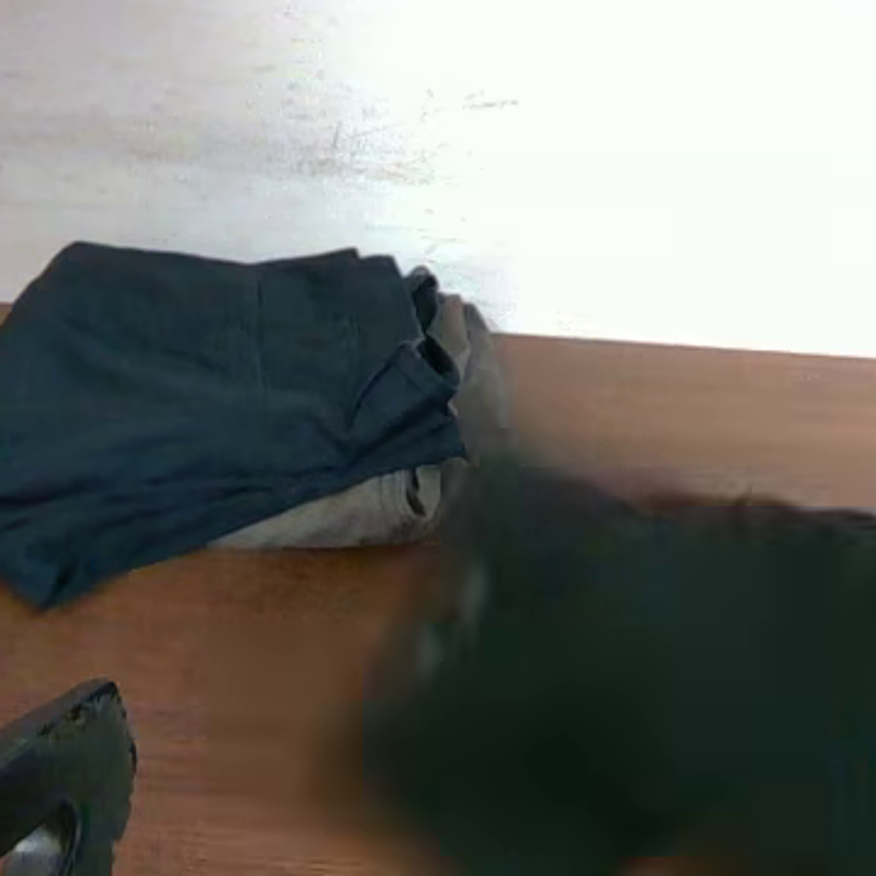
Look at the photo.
[request] Are my jaws positioned on the left of the navy garment at (191, 390)?
(1) Yes
(2) No
[reply] 2
[request] Moving the grey garment at (380, 512) horizontally to reach the dark garment at (641, 704): right or left?
(1) left
(2) right
[reply] 2
[request] To drag the grey garment at (380, 512) across to the dark garment at (641, 704), does it go up or down in the image?
(1) down
(2) up
[reply] 1
